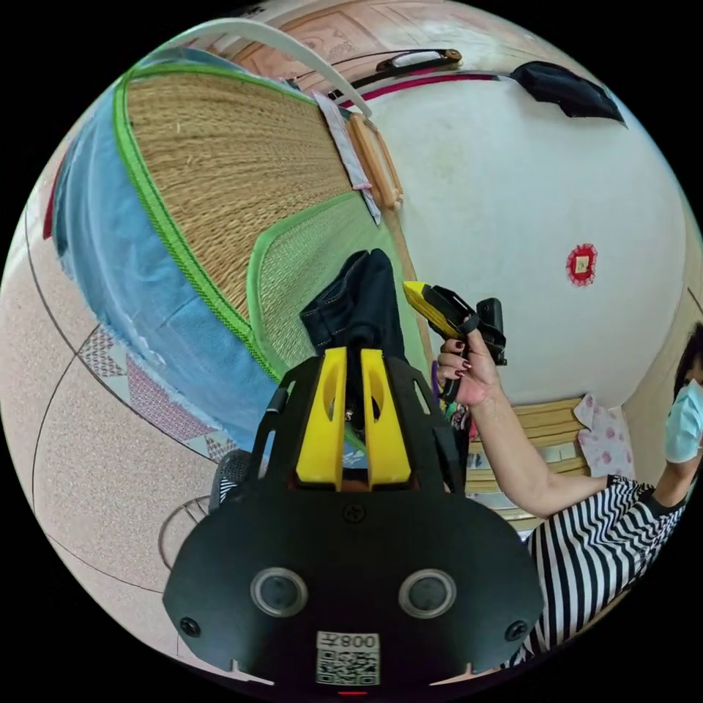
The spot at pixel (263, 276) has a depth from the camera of twenty-two centimetres.
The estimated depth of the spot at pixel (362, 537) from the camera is four centimetres.
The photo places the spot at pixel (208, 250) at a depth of sixteen centimetres.
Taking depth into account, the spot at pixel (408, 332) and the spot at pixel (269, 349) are ninety centimetres apart.
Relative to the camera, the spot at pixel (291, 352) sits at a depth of twenty-seven centimetres.
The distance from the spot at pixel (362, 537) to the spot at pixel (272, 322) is twenty-four centimetres.
